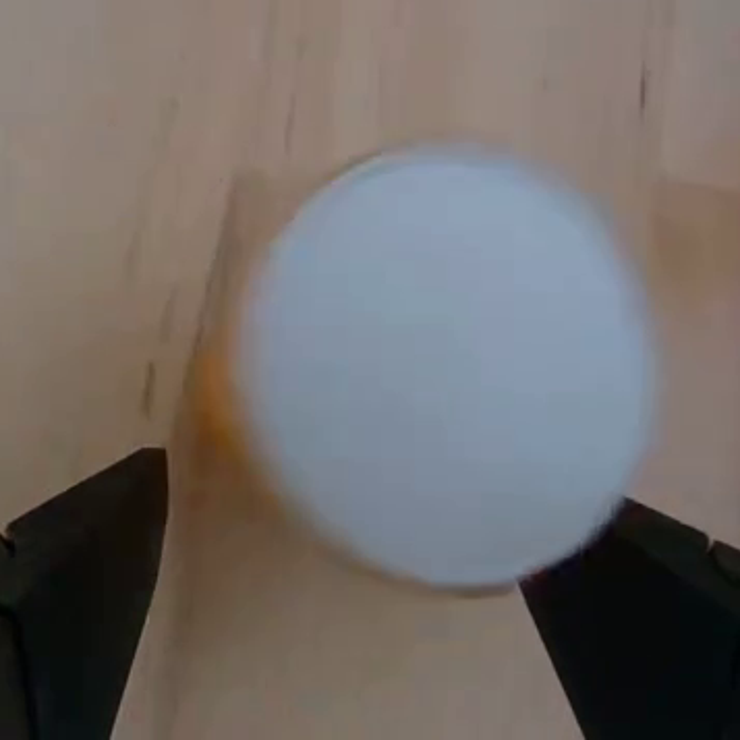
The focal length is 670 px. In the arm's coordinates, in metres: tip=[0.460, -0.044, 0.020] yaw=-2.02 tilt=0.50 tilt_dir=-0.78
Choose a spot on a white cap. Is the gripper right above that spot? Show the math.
White cap: pixel (444, 355)
Where the gripper would land: (348, 491)
Gap right in the image ~ -0.002 m
Gap up in the image ~ 0.016 m
Image right, in the arm's axes = (cos(yaw), sin(yaw)) = (cos(-2.02), sin(-2.02)) = (-0.434, -0.901)
Image up, in the arm's axes = (-sin(yaw), cos(yaw)) = (0.901, -0.434)
Move = gap right * image right + gap up * image up = -0.002 * (-0.434, -0.901) + 0.016 * (0.901, -0.434) = (0.015, -0.005) m
Goal = tip + move = (0.460, -0.044) + (0.015, -0.005) = (0.475, -0.049) m
Length of the move = sqrt(0.015**2 + (-0.005)**2) = 0.016 m
Lined up (within 0.02 m)? 0.016 < 0.02, so yes
